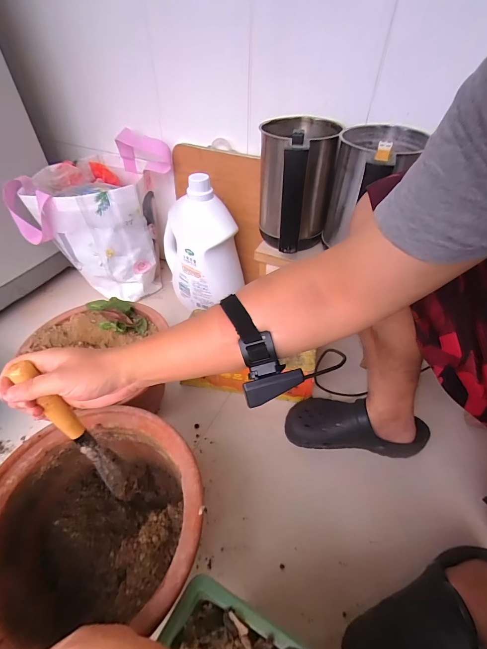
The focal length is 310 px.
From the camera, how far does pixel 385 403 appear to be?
21.50 inches

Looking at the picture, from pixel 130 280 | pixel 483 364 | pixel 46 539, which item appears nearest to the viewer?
pixel 483 364

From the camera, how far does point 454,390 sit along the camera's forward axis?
44.7cm

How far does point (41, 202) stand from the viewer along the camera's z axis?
2.408ft

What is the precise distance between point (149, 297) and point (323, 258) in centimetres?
72.7

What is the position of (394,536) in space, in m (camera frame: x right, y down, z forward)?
(0.257, 0.361, 0.527)

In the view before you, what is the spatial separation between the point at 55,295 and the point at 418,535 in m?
1.06

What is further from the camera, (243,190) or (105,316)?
(243,190)

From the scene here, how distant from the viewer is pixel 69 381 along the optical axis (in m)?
0.31

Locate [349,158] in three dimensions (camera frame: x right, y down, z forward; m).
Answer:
(0.173, -0.271, 0.505)

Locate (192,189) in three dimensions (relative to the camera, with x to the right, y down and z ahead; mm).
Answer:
(-112, -298, 680)

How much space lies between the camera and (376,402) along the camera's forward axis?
55.5cm

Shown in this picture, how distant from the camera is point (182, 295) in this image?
34.48 inches

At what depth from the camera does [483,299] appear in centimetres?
35.5

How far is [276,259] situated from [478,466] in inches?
21.84

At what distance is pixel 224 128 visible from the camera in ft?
4.13

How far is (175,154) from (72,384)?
658mm

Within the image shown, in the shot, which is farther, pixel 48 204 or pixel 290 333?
pixel 48 204

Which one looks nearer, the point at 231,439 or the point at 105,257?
the point at 231,439

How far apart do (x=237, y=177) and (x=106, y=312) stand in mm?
410

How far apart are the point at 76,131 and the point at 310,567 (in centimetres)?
141.3

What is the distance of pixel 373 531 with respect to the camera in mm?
531

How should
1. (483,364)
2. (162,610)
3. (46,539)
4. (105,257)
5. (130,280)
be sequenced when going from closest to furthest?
(162,610)
(483,364)
(46,539)
(105,257)
(130,280)
